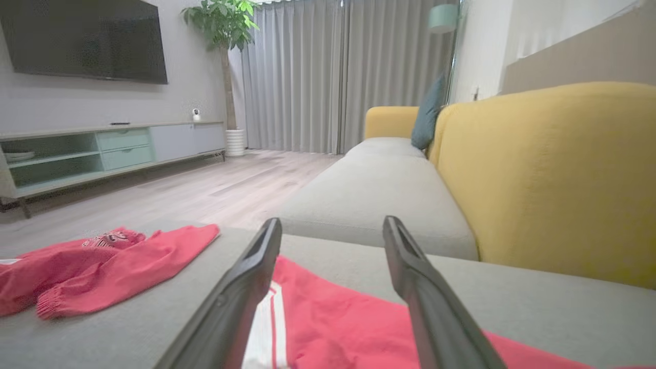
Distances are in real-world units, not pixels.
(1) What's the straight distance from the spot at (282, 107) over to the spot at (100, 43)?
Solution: 2.25 m
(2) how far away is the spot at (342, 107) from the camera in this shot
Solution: 3.64 m
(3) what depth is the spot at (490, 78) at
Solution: 1.65 m
